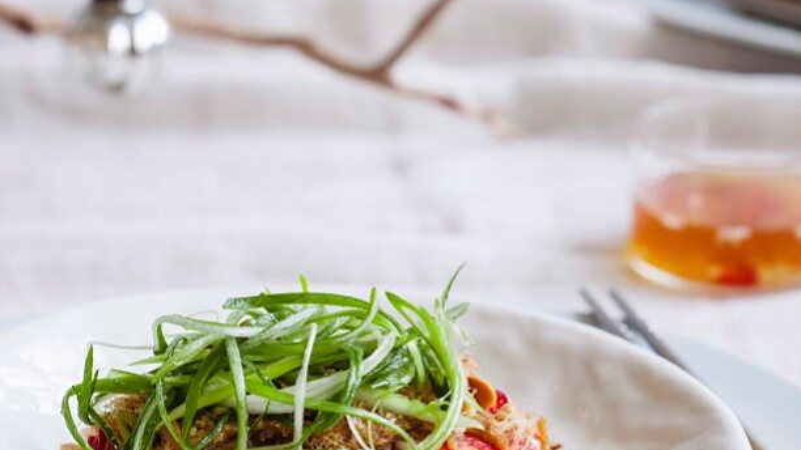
From where this photo was taken, how far away is the green onion garnish at (284, 393)? Answer in a sentence.
By my estimate, the green onion garnish at (284, 393) is 28.9 inches from the camera.

I want to know how far the green onion garnish at (284, 393) is from pixel (715, 436). Answer in a sentence.
The distance from the green onion garnish at (284, 393) to pixel (715, 436) is 5.1 inches.

Would you say pixel (628, 414) or pixel (110, 45) is farther from the camera? Answer in a sentence.
In this photo, of pixel (628, 414) and pixel (110, 45), the more distant one is pixel (110, 45).

What's the straight distance from pixel (628, 414) over to pixel (693, 291)? Answer in a sentence.
In the real scene, pixel (628, 414) and pixel (693, 291) are separated by 9.0 inches, point to point.

